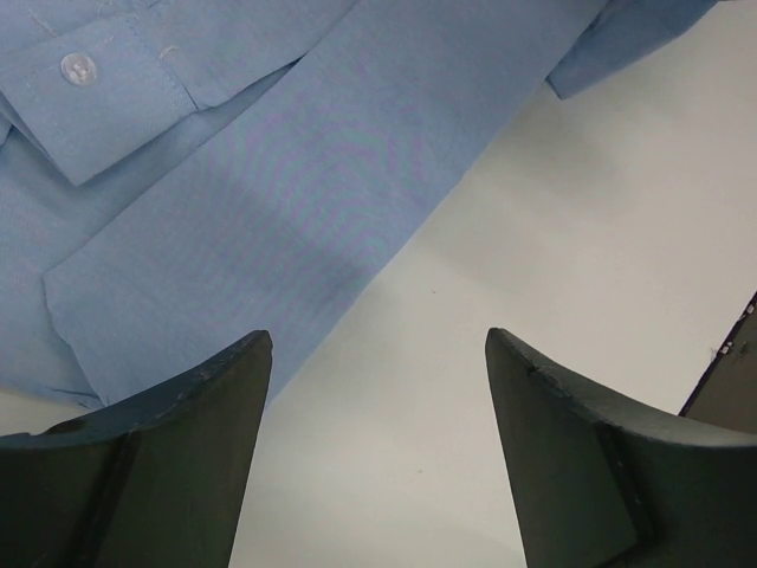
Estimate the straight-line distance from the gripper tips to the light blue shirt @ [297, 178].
10 cm
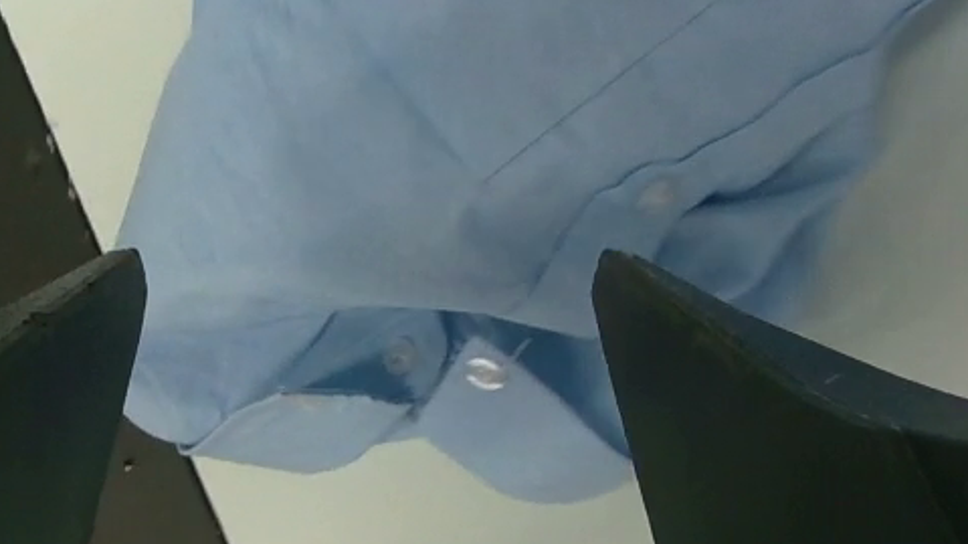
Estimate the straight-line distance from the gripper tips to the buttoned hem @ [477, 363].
9 cm
